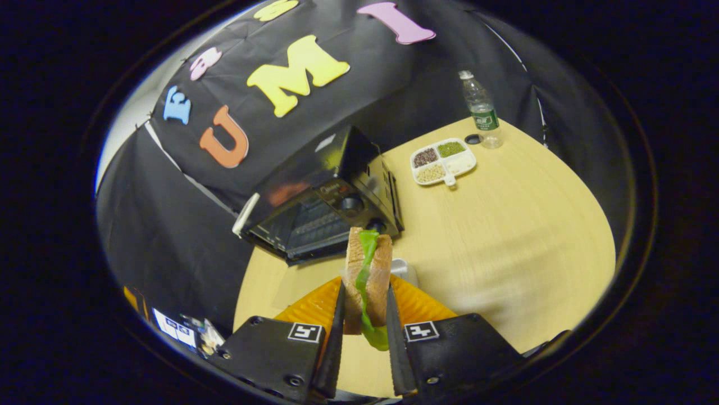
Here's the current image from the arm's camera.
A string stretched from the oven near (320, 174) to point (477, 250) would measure twenty-eight centimetres.
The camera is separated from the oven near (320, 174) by twenty-seven centimetres.
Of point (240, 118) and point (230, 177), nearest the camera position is point (240, 118).
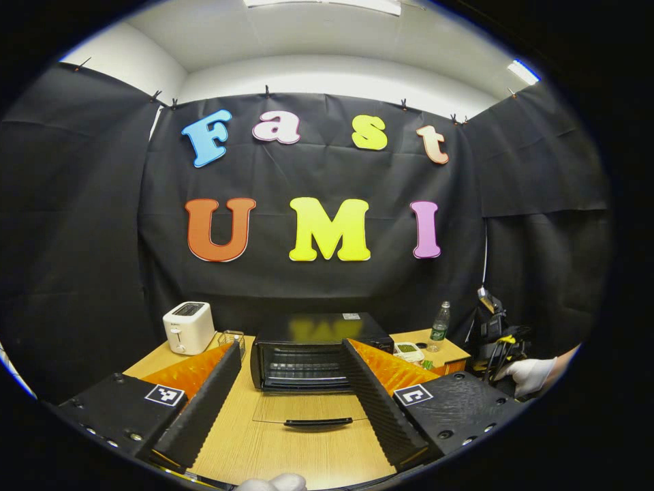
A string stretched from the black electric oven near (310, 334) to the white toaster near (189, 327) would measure thirty-five centimetres.
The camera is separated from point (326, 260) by eighty-one centimetres.
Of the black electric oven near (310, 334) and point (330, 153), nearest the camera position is the black electric oven near (310, 334).
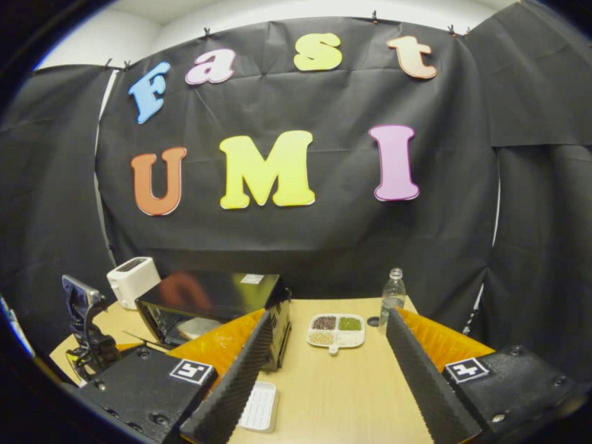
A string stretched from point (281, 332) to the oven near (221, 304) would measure seventeen centimetres.
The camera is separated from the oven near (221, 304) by forty-six centimetres.
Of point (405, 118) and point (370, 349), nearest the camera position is point (370, 349).
